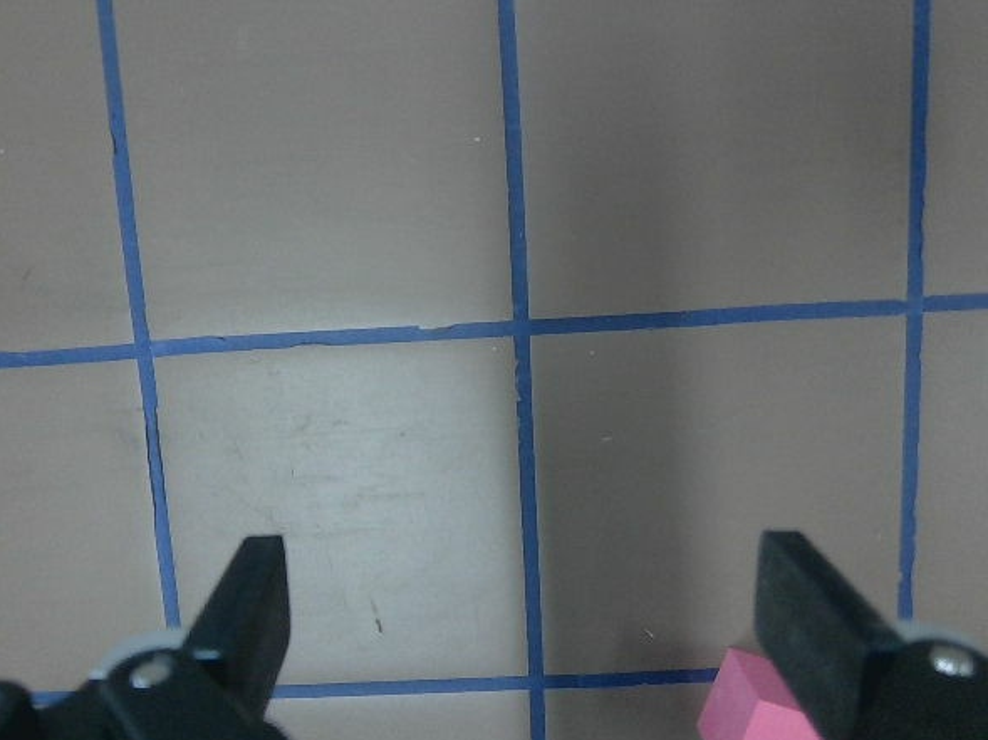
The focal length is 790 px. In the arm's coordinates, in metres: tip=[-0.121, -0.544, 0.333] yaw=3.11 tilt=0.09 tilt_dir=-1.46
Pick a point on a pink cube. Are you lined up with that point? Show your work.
Pink cube: pixel (755, 724)
Spot straight below the gripper: (503, 358)
Error right in the image ~ 0.143 m
Error up in the image ~ -0.205 m
Image right, in the arm's axes = (cos(yaw), sin(yaw)) = (cos(3.11), sin(3.11)) = (-1.000, 0.032)
Image up, in the arm's axes = (-sin(yaw), cos(yaw)) = (-0.032, -1.000)
Move = error right * image right + error up * image up = 0.143 * (-1.000, 0.032) + (-0.205) * (-0.032, -1.000) = (-0.136, 0.210) m
Target = tip + move = (-0.121, -0.544) + (-0.136, 0.210) = (-0.257, -0.334) m
Distance to move = sqrt((-0.136)**2 + 0.210**2) = 0.250 m
Lined up (within 0.02 m)? 0.250 >= 0.02, so no
